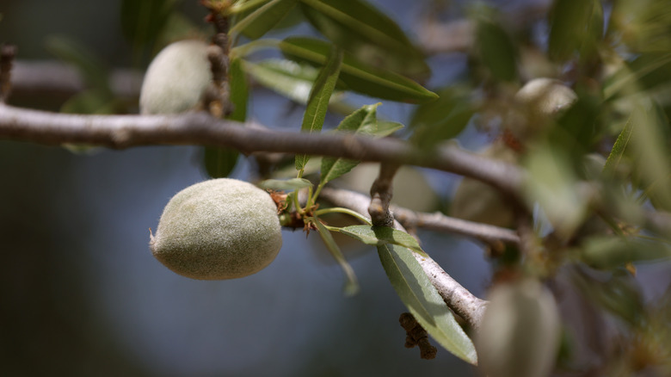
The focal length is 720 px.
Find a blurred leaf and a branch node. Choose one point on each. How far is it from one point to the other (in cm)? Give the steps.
Blurred leaf: pixel (357, 71), depth ≈ 20.7 cm
Branch node: pixel (383, 195), depth ≈ 17.8 cm
Gap across the image ≈ 3.6 cm
Depth gap = 20.7 - 17.8 = 2.9 cm
Distance = sqrt(gap across the image^2 + depth gap^2) = sqrt(3.6^2 + 2.9^2) = 4.6 cm
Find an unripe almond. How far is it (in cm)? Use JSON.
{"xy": [218, 230], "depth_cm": 17.8}
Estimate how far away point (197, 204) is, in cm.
18.2
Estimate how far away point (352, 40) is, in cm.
17.9
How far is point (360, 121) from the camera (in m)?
0.194
